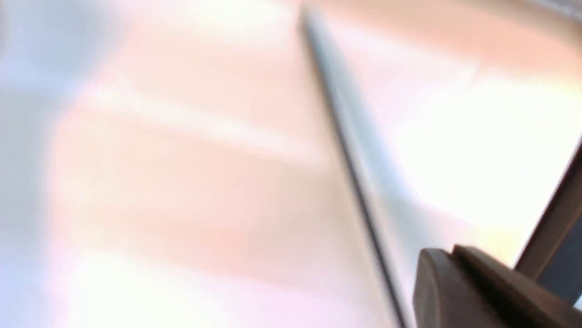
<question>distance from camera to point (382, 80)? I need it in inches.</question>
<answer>6.8 in</answer>
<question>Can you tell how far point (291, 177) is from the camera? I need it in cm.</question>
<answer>19.0 cm</answer>
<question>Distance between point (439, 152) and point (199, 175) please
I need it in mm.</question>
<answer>108 mm</answer>
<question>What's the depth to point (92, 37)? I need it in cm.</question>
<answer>16.8 cm</answer>
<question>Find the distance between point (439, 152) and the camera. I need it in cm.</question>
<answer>18.1 cm</answer>
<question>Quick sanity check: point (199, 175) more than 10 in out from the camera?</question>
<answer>nope</answer>
